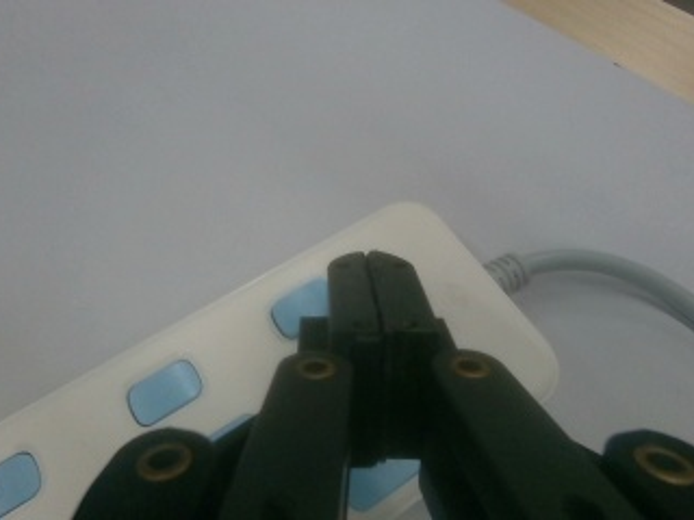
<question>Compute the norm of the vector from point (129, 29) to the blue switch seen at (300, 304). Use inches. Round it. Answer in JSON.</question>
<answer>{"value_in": 7}</answer>
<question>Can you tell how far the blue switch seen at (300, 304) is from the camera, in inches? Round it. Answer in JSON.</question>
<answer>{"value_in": 5}</answer>
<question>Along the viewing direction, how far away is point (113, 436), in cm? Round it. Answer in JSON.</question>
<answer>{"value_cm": 11}</answer>
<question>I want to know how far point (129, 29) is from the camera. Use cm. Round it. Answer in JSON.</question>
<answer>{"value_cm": 22}</answer>
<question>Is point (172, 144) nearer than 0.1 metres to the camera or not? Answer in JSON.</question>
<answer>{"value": false}</answer>
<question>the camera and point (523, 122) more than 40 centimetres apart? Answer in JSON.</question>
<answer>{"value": false}</answer>
